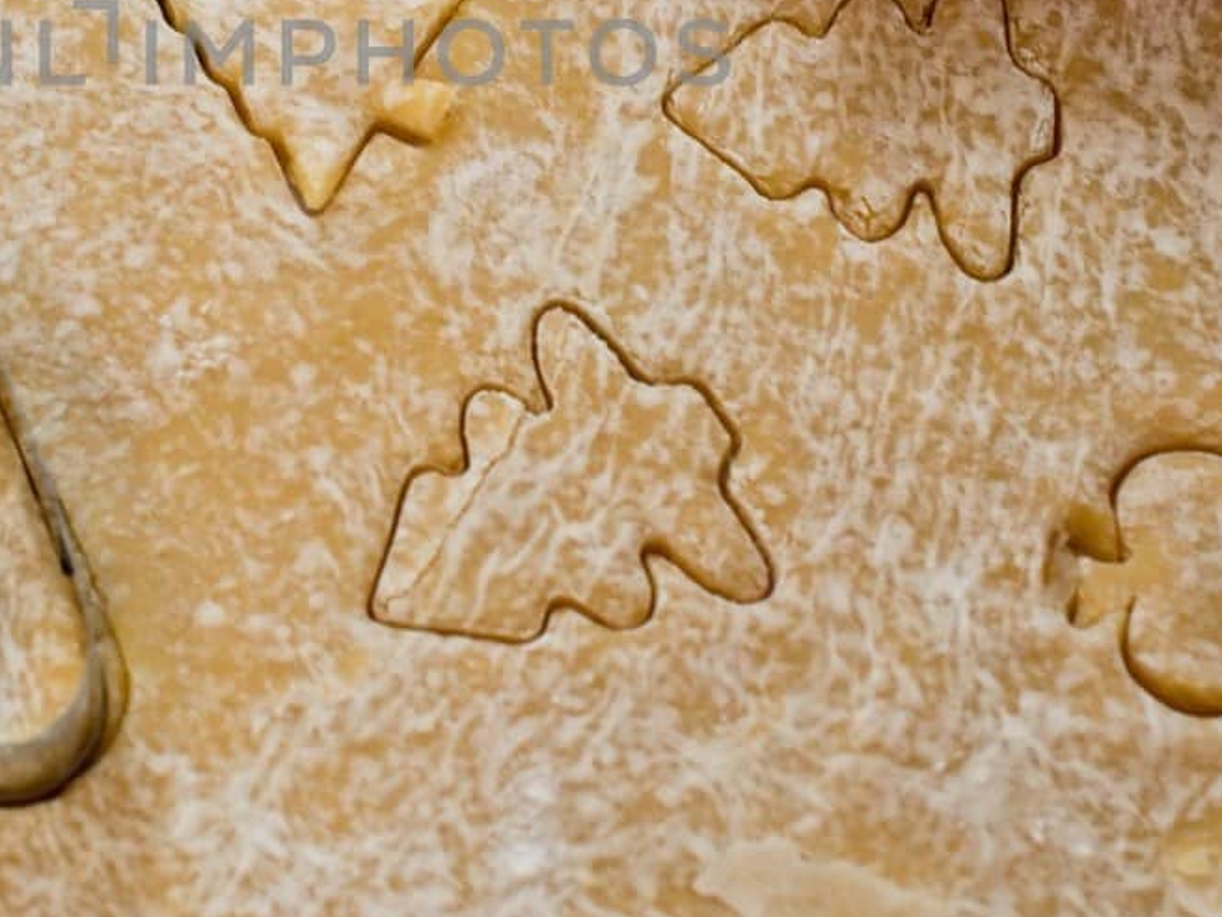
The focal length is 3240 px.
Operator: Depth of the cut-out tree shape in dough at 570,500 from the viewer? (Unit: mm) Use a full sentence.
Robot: Seen from the camera, the cut-out tree shape in dough at 570,500 lies at a depth of 400 mm.
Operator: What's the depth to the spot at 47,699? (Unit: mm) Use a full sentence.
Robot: The camera sees the spot at 47,699 at a depth of 391 mm.
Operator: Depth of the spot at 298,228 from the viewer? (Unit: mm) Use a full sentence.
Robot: Seen from the camera, the spot at 298,228 lies at a depth of 417 mm.
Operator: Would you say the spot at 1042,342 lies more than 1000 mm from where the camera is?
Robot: No.
